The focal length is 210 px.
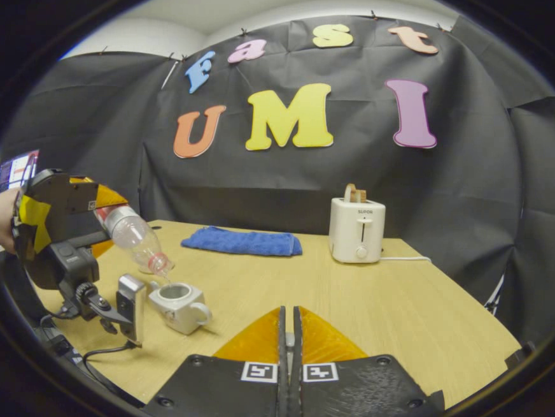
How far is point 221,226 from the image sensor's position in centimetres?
99.8

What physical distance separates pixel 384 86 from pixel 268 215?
2.540 feet

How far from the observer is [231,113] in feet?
3.105

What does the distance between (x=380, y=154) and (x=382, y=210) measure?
12.25 inches

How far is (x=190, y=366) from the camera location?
0.055m

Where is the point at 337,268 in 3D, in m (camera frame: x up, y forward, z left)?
(-0.160, 0.472, -0.146)

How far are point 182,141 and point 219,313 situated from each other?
114.6 centimetres

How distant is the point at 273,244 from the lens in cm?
59.0

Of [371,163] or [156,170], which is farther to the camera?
[156,170]

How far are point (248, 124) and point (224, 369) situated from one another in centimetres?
99.0

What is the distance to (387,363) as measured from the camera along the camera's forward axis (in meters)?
0.053

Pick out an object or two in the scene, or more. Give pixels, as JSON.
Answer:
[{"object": "thin black cable", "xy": [105, 351]}, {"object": "small lit screen", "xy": [15, 171]}]

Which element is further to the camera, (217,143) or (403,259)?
(217,143)

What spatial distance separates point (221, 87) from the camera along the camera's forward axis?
0.993 metres

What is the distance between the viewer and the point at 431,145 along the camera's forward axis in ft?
1.828

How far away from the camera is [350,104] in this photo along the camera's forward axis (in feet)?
2.211

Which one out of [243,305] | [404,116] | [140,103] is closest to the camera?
[243,305]

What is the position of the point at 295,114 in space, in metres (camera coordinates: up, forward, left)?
(0.442, 0.782, -0.066)
